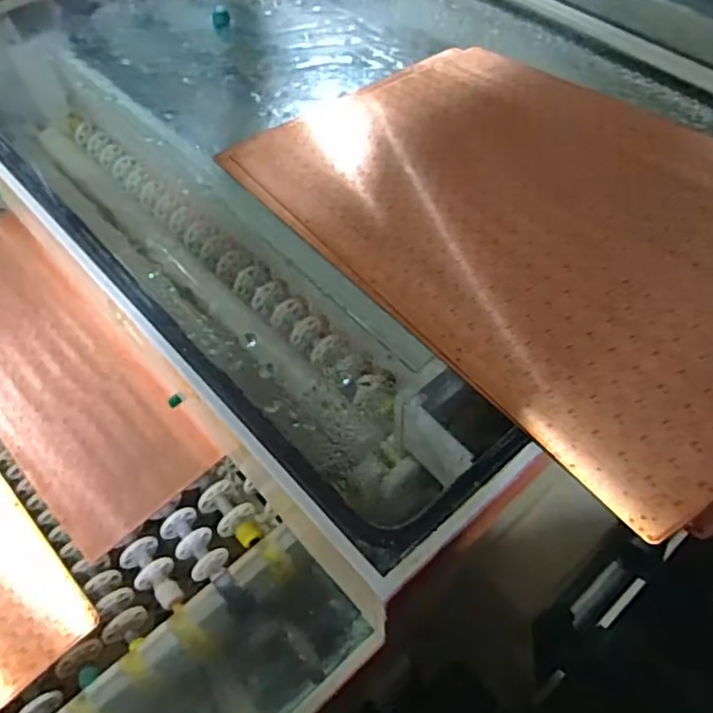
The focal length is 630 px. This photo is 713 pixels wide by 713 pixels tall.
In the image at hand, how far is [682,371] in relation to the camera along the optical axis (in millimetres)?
370

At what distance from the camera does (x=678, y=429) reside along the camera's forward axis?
1.146 feet

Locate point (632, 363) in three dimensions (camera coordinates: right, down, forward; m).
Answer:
(0.167, 0.005, 0.381)

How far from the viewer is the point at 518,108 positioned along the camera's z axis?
0.597 metres

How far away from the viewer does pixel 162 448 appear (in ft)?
2.163

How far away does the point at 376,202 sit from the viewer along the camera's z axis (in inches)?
20.74

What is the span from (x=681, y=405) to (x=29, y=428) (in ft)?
2.059

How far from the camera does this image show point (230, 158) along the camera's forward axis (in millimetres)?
616

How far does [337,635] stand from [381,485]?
5.44 inches

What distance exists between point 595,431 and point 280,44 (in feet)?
2.184

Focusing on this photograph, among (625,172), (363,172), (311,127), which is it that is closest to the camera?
(625,172)

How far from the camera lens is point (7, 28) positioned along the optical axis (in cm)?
90.3

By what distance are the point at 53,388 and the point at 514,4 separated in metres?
0.731

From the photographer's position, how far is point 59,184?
836mm

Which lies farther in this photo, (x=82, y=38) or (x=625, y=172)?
(x=82, y=38)

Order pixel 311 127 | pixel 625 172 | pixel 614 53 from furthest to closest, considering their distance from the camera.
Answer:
pixel 614 53 → pixel 311 127 → pixel 625 172

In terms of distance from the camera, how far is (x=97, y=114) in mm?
915

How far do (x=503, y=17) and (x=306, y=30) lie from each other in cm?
24.4

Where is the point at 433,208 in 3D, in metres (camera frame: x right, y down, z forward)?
(0.062, -0.119, 0.511)

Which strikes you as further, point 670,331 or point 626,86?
point 626,86

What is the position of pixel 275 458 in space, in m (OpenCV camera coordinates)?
(-0.057, 0.073, 0.446)

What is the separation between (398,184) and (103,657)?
0.489m

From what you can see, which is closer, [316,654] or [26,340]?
[316,654]
